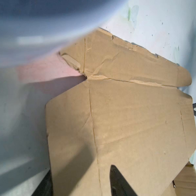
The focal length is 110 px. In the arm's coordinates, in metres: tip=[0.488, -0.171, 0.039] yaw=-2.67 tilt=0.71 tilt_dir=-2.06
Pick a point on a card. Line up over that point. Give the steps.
Card: pixel (133, 127)
Going straight down, the gripper lands at: (78, 168)
Offset right in the picture ~ 0.091 m
Offset up in the picture ~ 0.020 m
Picture right, in the arm's axes = (cos(yaw), sin(yaw)) = (cos(-2.67), sin(-2.67)) = (-0.891, -0.454)
Picture up, in the arm's axes = (-sin(yaw), cos(yaw)) = (0.454, -0.891)
Move = offset right * picture right + offset up * picture up = 0.091 * (-0.891, -0.454) + 0.020 * (0.454, -0.891) = (-0.072, -0.059) m
Goal = tip + move = (0.488, -0.171) + (-0.072, -0.059) = (0.416, -0.230) m
Distance to move = sqrt((-0.072)**2 + (-0.059)**2) = 0.093 m
Lined up already (within 0.02 m)? 0.093 >= 0.02, so no
